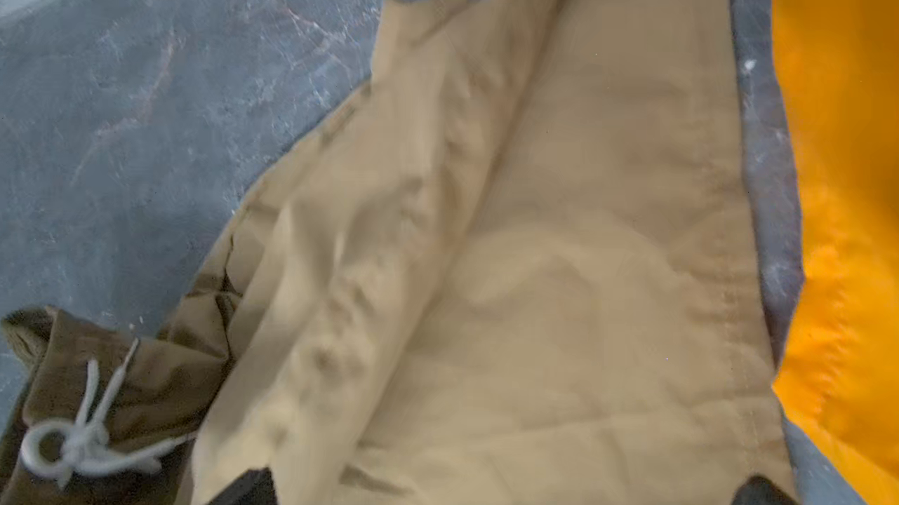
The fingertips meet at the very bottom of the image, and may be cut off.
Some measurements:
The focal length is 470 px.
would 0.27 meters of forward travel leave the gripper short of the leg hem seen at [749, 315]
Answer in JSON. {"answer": false}
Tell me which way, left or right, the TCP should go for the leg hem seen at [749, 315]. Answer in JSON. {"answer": "right"}
